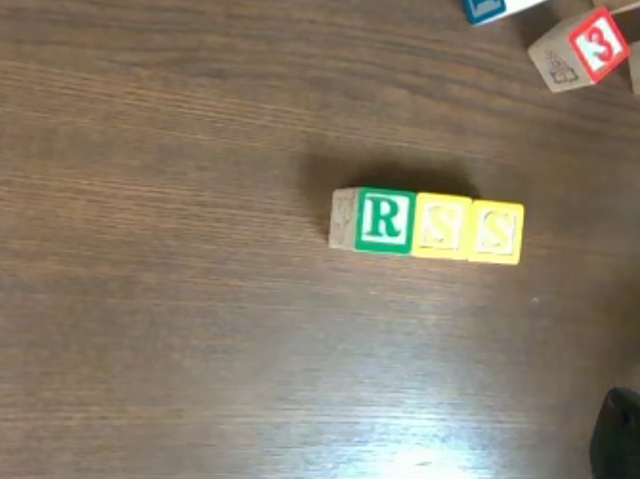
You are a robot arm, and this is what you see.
The side of the gripper that the yellow-faced cube located at (442, 218) is on is the right.
In the pointing direction, the distance still to close between the jaws and the yellow-faced cube located at (442, 218) is 0.20m.
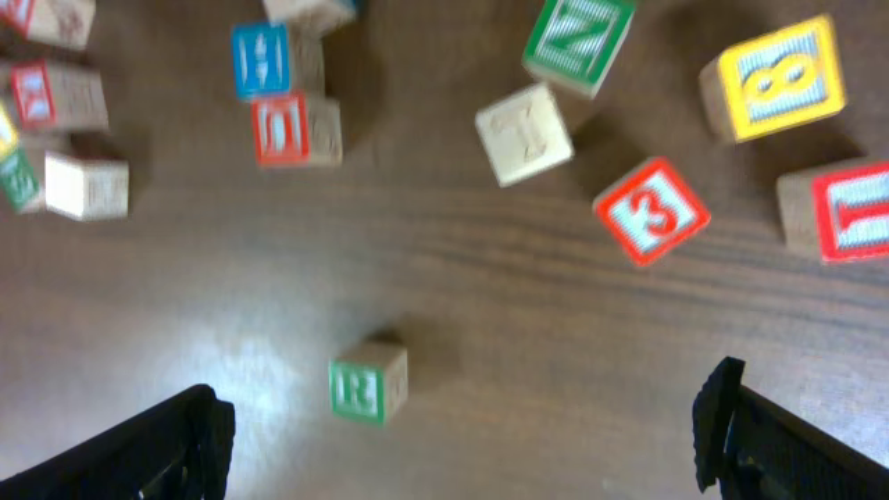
The side of the gripper that the yellow-faced cube located at (773, 81) is on is the right.
In the pointing direction, the distance still to close between the jaws and the blue cube located at (279, 56) is 0.15m.
